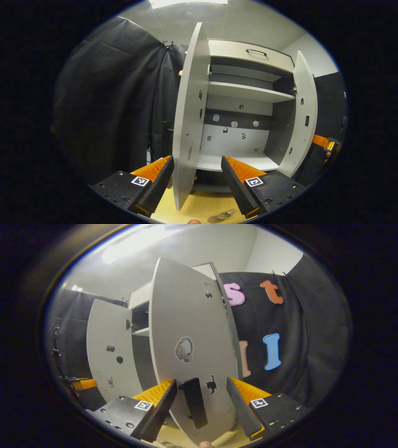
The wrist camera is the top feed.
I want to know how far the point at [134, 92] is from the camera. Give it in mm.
528
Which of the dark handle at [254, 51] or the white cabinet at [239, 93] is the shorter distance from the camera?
dark handle
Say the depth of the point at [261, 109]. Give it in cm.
59.5
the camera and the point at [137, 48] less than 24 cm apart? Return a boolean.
false
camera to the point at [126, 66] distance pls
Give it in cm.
40.3
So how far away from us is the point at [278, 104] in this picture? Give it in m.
0.495
